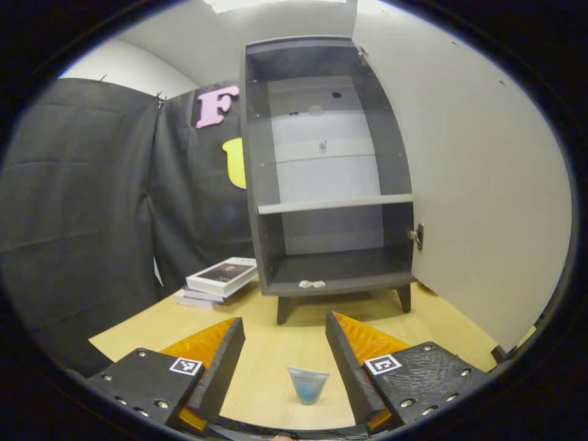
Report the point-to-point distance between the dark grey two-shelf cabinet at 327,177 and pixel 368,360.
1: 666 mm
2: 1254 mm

1: 666 mm

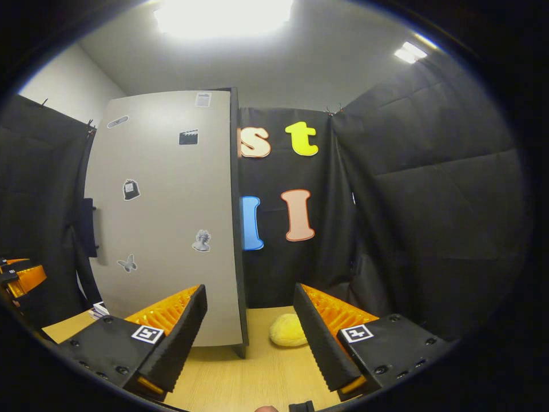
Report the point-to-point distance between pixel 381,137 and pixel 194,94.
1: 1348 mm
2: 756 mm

2: 756 mm

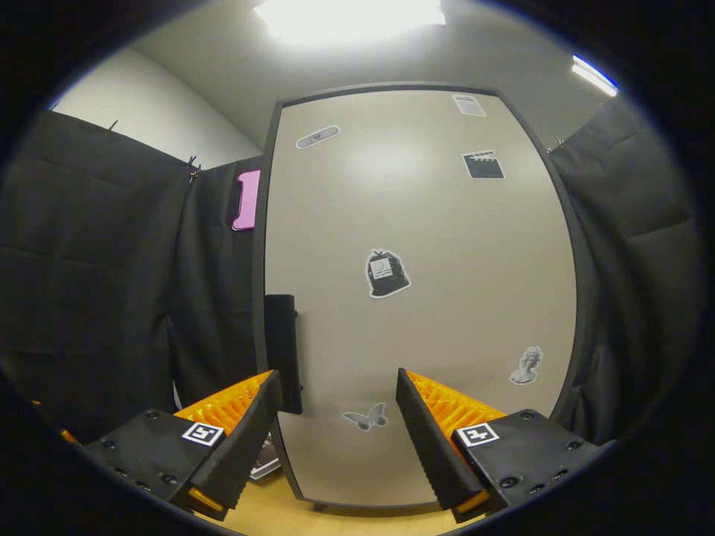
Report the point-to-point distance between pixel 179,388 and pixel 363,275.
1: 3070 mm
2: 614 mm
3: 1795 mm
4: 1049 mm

4: 1049 mm

